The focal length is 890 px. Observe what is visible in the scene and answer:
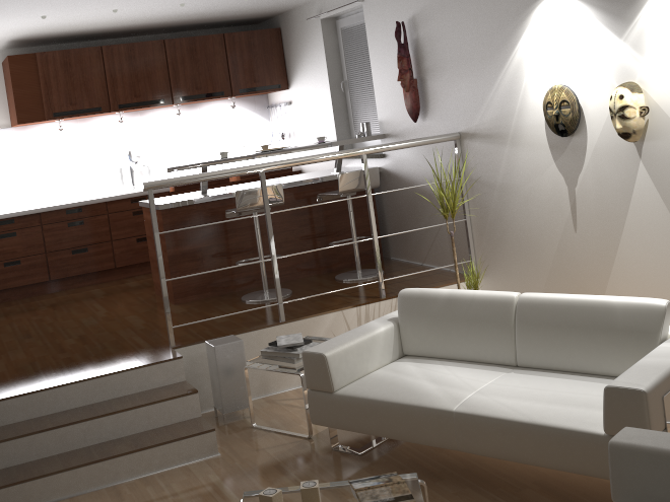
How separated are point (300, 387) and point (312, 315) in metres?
0.47

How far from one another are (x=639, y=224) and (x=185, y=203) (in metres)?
3.36

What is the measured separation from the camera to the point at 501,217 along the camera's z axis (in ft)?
20.1

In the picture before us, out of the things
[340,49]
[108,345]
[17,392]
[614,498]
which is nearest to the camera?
[614,498]

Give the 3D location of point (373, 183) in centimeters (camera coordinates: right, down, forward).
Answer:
(29, -53, 689)

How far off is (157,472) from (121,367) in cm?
72

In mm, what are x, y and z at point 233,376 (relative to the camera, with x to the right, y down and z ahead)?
(-613, 753, 5457)

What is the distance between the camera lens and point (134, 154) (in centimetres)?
874

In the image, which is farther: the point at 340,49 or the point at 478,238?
the point at 340,49

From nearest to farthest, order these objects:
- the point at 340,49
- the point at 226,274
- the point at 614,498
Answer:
the point at 614,498 < the point at 226,274 < the point at 340,49

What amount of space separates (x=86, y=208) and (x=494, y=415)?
524 cm

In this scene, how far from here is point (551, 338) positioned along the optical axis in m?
4.46

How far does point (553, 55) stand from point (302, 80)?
373 centimetres

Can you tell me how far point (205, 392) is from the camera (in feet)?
18.8

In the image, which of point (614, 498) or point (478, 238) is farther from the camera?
point (478, 238)

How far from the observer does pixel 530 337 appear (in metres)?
4.53

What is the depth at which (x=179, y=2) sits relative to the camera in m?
6.86

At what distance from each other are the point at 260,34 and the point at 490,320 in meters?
5.04

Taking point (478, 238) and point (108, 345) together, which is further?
point (478, 238)

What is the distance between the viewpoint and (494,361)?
4.68 m

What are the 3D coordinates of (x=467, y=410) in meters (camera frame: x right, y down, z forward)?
(0.58, 0.70, 4.13)

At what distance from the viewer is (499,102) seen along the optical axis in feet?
19.3

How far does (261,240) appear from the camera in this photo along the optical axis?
22.0 ft
